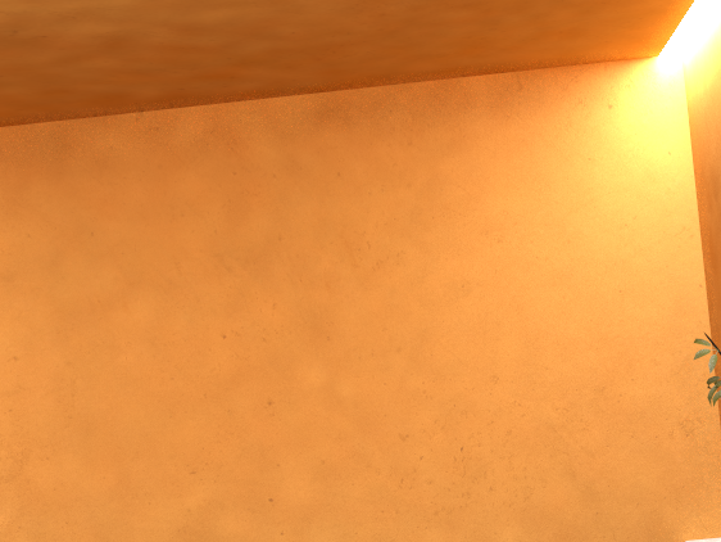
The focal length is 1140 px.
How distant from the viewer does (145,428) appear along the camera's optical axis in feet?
20.6

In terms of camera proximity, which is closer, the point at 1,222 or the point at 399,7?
the point at 399,7

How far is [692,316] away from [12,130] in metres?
3.85

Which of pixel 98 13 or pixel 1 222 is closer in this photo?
pixel 98 13

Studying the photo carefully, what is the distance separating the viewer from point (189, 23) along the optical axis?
15.6ft

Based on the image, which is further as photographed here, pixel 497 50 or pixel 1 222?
pixel 1 222

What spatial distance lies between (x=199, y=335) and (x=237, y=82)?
1392mm

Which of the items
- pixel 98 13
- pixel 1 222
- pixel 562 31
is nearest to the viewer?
pixel 98 13

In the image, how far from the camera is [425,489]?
610 cm

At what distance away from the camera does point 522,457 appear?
19.9ft

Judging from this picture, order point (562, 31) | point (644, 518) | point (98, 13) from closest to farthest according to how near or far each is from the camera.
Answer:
point (98, 13), point (562, 31), point (644, 518)

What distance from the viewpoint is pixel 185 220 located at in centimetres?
631

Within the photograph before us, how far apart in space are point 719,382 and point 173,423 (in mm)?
3652

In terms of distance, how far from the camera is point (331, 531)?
614 centimetres

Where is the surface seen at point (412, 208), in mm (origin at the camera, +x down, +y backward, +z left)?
(-337, -6179, -284)

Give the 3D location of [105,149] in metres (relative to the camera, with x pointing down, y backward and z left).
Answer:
(-0.66, -6.38, 1.39)

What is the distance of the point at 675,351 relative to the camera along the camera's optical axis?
5.99 m

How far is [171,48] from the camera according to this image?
5.11m

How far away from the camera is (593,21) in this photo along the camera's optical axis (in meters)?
5.25

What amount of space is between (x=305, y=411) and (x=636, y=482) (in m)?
1.82

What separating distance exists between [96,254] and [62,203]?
1.12 ft

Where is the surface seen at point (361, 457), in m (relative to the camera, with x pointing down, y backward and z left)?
(1.01, -6.14, 0.00)

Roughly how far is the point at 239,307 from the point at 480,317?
1.31 metres
